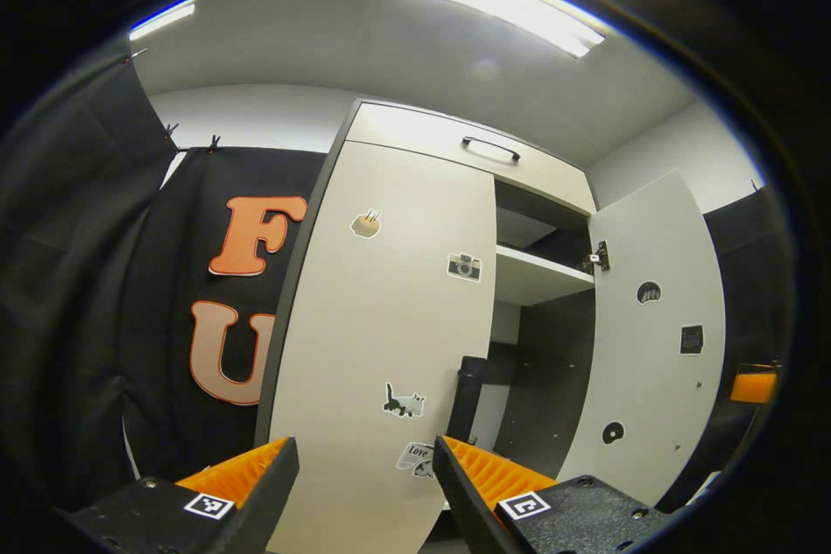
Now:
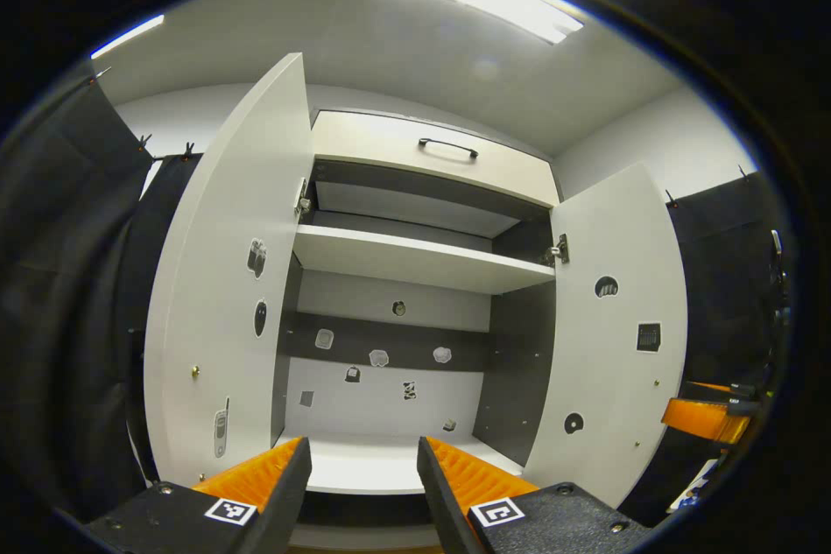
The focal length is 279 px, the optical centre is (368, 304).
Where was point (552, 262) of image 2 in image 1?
[591, 270]
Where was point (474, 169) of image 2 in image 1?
[517, 171]
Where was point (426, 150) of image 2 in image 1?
[470, 148]
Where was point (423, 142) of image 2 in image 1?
[467, 140]
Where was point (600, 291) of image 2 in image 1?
[642, 296]
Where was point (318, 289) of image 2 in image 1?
hidden
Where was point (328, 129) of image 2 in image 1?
[370, 123]
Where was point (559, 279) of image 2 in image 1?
[598, 287]
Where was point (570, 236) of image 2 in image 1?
[609, 243]
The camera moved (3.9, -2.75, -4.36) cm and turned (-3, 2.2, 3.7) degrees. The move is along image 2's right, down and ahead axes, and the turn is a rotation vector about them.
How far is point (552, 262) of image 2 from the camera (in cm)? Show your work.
Match in image 1: (591, 270)
Lens distortion: too large to triangulate
Estimated depth: about 47.2 cm
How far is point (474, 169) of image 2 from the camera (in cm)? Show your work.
Match in image 1: (517, 171)
Lens distortion: too large to triangulate
Estimated depth: about 47.0 cm
